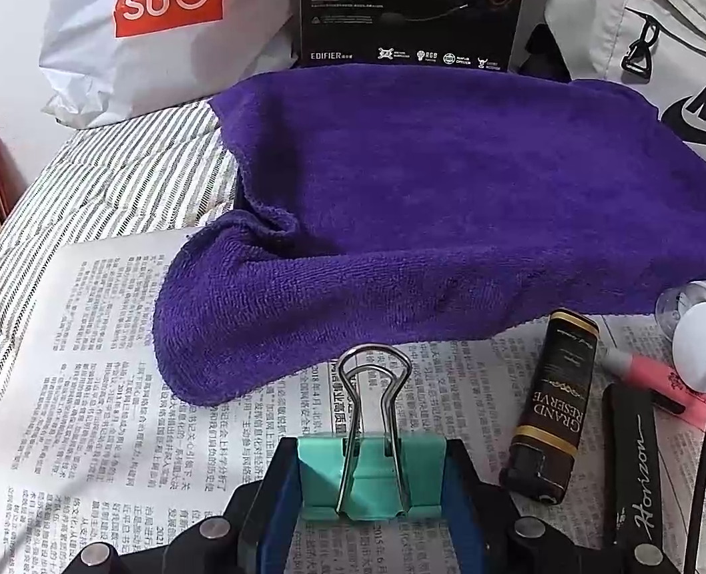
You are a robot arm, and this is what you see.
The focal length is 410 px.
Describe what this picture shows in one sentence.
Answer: A gripper holds a teal binder clip above printed newspaper, with a purple cloth, a dark Grand Reserve item, a black item marked Horizon and a pink pen-like object nearby, and bags and a black box behind.
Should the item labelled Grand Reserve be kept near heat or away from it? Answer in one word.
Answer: Away
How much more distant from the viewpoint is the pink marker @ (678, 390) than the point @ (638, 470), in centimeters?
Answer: about 2.1 centimeters
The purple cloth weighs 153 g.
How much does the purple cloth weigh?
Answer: The purple cloth weighs 153 g.
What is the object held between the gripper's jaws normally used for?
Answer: It is normally used to hold sheets of paper together.
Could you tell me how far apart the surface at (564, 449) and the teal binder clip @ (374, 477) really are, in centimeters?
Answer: about 6.2 centimeters
